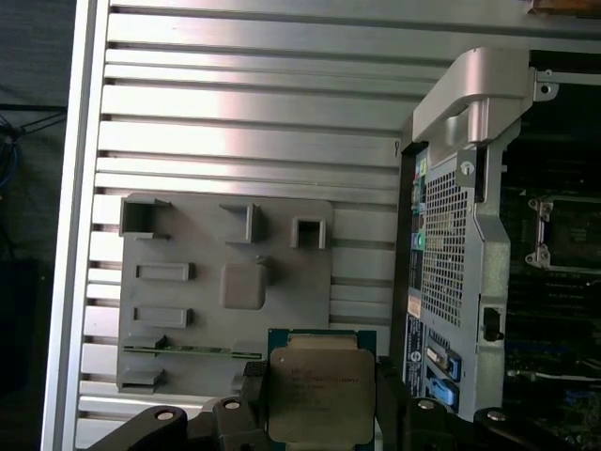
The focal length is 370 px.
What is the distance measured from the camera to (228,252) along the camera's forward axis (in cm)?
38.9

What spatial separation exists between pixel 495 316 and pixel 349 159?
8.88 inches

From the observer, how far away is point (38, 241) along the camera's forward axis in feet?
4.122

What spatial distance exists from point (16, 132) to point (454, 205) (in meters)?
1.368

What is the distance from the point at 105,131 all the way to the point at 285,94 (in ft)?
0.655

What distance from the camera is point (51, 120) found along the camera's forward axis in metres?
1.194

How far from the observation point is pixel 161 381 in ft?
1.259

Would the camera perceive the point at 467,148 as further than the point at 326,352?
Yes

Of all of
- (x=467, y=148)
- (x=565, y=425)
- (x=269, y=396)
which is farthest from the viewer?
(x=565, y=425)

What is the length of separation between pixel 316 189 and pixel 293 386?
0.882ft

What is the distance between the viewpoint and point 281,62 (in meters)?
0.401

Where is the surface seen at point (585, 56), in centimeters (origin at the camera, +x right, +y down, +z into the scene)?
(17.3, -10.4, 22.3)

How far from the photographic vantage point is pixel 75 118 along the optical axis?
1.319 feet

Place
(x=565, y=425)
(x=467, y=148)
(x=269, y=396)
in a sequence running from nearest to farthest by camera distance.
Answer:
(x=269, y=396), (x=467, y=148), (x=565, y=425)

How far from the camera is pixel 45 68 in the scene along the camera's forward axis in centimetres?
129.2

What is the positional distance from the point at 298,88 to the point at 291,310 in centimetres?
23.5

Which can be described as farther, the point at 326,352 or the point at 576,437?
the point at 576,437

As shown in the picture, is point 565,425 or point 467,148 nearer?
point 467,148

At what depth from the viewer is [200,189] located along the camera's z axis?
39.8 cm

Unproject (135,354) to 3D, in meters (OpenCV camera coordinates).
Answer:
(-0.169, 0.130, 0.384)

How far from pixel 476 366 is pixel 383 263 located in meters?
0.179

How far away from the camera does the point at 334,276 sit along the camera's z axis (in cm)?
39.3

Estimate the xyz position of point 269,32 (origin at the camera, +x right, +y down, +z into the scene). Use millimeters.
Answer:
(-31, -214, 403)
